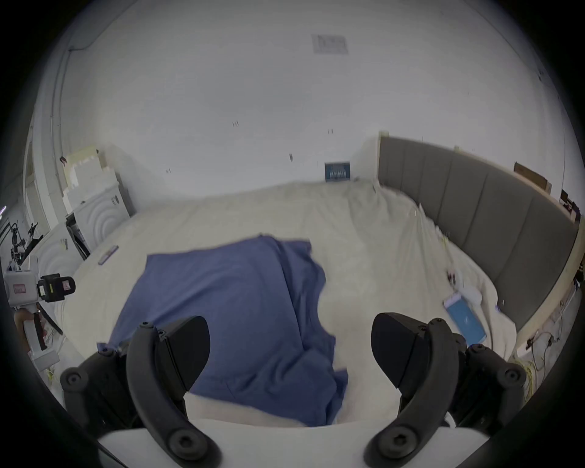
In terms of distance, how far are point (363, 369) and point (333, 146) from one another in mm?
1176

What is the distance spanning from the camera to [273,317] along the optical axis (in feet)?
1.151

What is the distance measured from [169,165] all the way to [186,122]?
1.209 ft

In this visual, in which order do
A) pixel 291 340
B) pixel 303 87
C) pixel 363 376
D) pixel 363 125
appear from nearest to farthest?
pixel 363 376 < pixel 291 340 < pixel 303 87 < pixel 363 125

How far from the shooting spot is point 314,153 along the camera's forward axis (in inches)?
42.42

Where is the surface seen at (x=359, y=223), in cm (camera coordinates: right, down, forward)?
(24.1, -4.0, 59.9)

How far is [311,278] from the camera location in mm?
418

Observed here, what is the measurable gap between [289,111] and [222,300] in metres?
1.100

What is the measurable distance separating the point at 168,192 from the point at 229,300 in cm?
131.8

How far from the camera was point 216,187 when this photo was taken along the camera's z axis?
1.196 metres

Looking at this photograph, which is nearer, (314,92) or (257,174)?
(314,92)

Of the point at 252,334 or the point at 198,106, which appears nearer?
the point at 252,334

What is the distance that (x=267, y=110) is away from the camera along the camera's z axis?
0.919 metres

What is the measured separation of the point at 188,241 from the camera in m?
0.632

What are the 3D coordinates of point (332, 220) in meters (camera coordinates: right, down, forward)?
(0.150, -0.054, 0.643)

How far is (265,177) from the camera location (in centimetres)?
116.6

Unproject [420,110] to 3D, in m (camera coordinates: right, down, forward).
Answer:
(0.945, -0.921, 0.827)

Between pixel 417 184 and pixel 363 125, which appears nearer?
pixel 417 184

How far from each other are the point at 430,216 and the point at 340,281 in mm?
479

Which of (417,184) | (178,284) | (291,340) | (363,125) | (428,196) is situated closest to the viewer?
(291,340)

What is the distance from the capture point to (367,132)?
3.215ft

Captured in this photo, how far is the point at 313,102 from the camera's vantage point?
2.911 ft

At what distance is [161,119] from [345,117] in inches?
52.77
